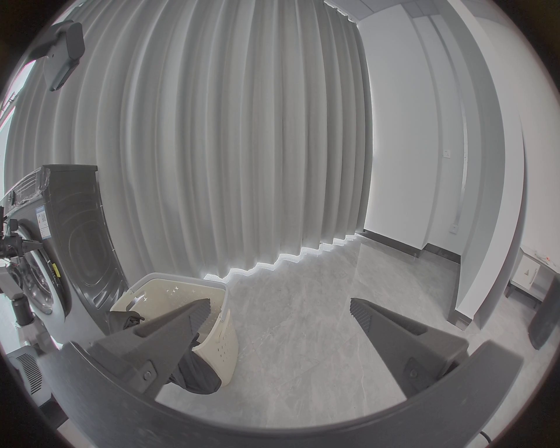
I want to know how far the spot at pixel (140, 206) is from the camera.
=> 623 mm
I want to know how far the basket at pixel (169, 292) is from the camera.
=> 506 mm
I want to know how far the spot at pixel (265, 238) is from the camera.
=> 1095 mm
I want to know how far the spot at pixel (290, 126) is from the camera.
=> 963 mm
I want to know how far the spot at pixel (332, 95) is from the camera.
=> 1011 mm
